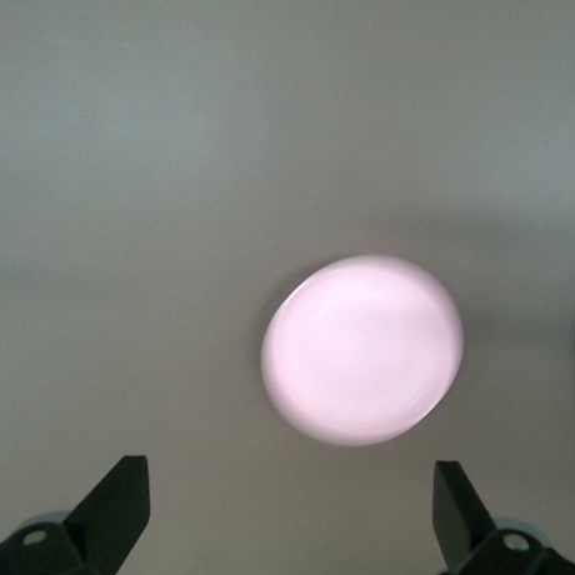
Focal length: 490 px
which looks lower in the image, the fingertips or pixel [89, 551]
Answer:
In the image, pixel [89, 551] appears lower than the fingertips.
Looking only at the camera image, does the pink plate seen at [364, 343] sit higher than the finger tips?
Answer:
Yes.
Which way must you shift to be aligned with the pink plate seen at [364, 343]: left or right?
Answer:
That's right.
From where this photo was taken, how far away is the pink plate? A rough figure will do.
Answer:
That's 52 cm.
